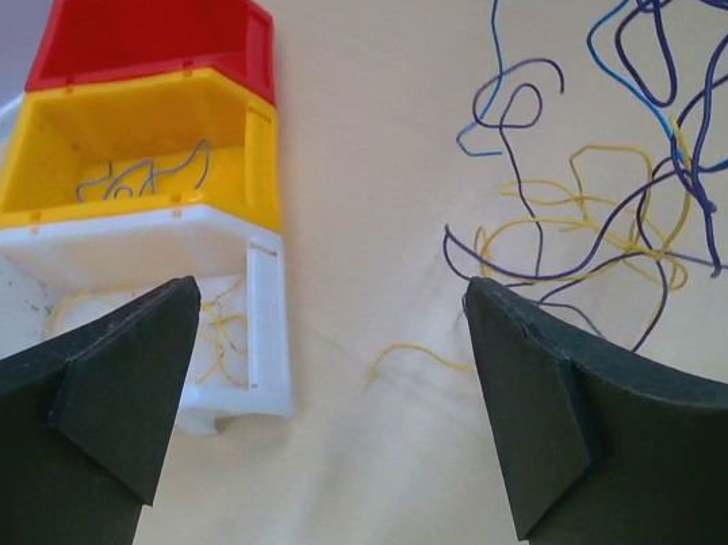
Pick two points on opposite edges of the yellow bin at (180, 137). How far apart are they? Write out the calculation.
Actual span ≈ 17.9 cm
Edges: (10, 147), (276, 150)
Apparent span = √((276 - 10)² + (150 - 147)²) = 266 px
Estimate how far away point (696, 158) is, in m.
0.41
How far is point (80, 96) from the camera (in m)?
0.38
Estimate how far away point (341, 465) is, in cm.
31.4
